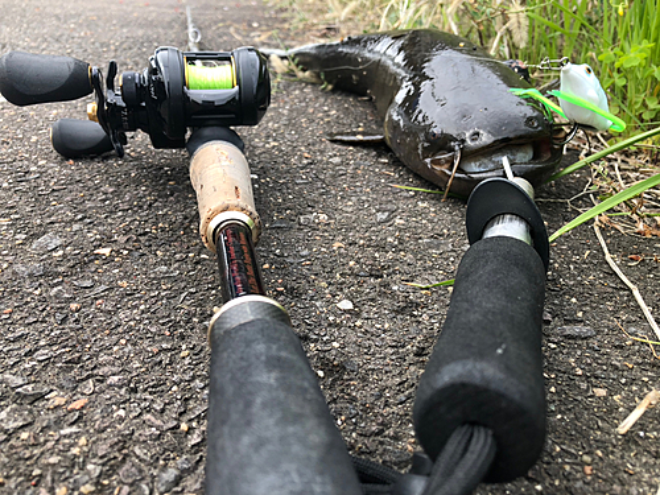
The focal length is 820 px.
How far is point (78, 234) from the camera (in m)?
0.515
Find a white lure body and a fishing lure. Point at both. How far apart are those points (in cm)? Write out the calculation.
White lure body: at (586, 91), depth ≈ 46.8 cm
Fishing lure: at (577, 97), depth ≈ 47.1 cm
Difference across the image ≈ 0.5 cm
Depth difference = 47.1 - 46.8 = 0.3 cm
Total distance = sqrt(difference across the image^2 + depth difference^2) = sqrt(0.5^2 + 0.3^2) = 0.6 cm
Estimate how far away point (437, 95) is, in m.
0.604
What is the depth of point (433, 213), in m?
0.566
